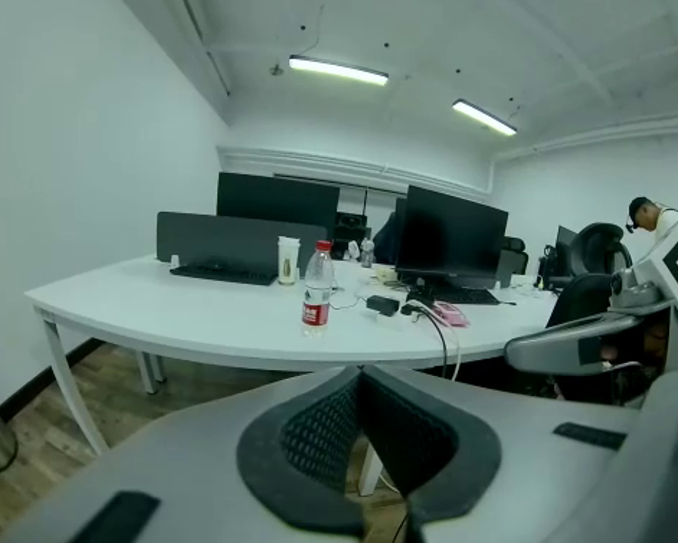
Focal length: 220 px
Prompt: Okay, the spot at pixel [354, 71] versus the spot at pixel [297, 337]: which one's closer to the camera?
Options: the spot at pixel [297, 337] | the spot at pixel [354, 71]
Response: the spot at pixel [297, 337]

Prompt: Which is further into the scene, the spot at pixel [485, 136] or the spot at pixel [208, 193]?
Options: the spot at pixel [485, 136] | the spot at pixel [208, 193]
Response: the spot at pixel [485, 136]

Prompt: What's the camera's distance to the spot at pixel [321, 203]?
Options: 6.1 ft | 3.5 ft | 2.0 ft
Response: 3.5 ft

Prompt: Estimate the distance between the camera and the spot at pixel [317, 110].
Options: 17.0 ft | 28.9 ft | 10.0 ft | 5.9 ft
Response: 10.0 ft

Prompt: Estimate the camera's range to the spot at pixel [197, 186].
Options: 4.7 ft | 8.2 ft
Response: 8.2 ft

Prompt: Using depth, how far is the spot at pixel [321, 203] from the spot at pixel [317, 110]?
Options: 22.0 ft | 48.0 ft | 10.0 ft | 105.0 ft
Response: 10.0 ft

